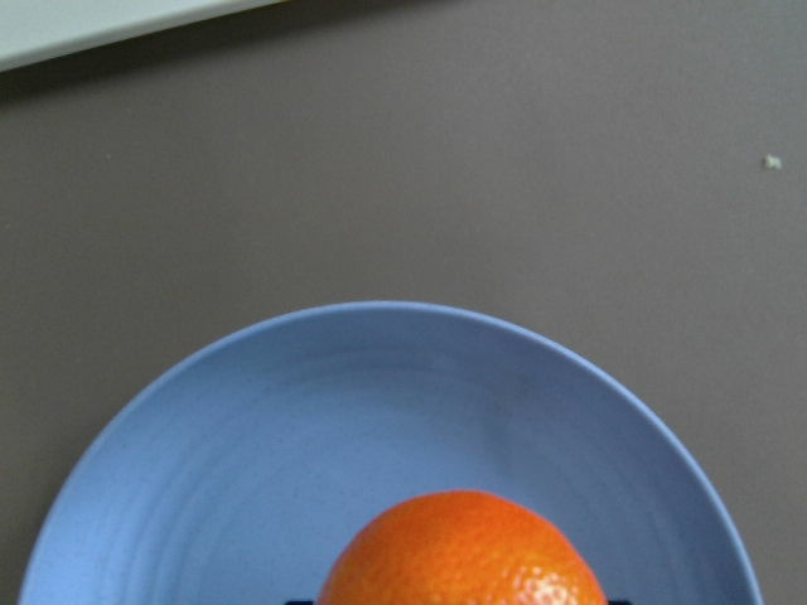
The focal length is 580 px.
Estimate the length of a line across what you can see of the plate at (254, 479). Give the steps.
Actual size ~ 18.2 cm
Edge pixels: (86, 453), (686, 453)
Apparent size = 686 - 86 = 600 px
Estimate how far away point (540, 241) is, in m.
0.21
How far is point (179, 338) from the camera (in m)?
0.21
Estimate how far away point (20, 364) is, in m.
0.21
